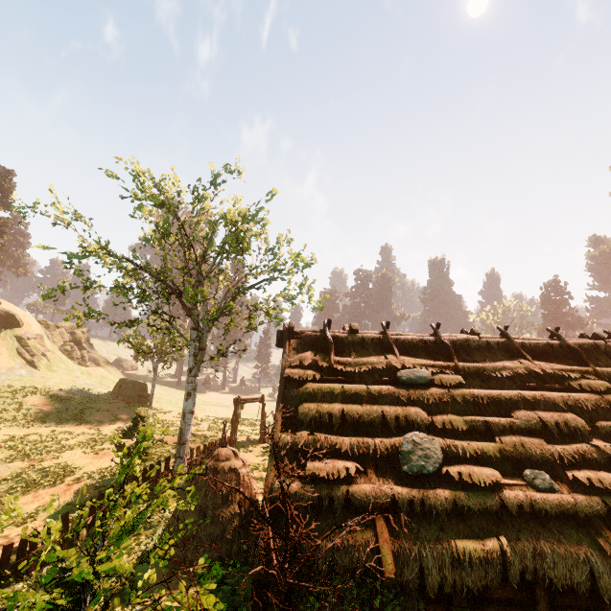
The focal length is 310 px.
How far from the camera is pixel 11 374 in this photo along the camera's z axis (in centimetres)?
3055

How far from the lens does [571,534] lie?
18.0ft

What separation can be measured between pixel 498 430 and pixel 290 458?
493 centimetres

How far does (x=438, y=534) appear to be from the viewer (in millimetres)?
5434

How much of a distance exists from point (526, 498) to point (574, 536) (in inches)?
32.4

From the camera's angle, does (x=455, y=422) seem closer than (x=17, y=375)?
Yes

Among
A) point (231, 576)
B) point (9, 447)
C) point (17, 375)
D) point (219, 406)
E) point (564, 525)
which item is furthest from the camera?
point (219, 406)

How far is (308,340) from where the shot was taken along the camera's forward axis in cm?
989

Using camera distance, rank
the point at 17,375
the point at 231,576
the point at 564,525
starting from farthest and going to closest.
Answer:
the point at 17,375, the point at 231,576, the point at 564,525

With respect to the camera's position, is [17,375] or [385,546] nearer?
[385,546]

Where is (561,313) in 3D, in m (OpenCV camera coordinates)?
(50.96, 1.64, 60.92)

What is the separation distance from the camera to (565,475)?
6402mm

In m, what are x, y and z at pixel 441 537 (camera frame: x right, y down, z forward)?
(2.40, 4.10, 5.39)

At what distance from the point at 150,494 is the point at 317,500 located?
40.4ft

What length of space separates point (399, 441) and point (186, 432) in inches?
478

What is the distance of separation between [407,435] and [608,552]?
355cm

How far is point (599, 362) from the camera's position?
9.42m

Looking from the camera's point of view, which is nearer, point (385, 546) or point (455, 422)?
point (385, 546)

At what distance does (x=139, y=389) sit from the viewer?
115 feet

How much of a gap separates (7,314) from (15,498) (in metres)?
40.0

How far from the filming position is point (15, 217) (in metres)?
63.4

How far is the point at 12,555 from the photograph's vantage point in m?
10.5

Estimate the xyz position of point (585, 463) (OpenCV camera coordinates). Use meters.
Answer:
(6.07, 3.44, 6.63)
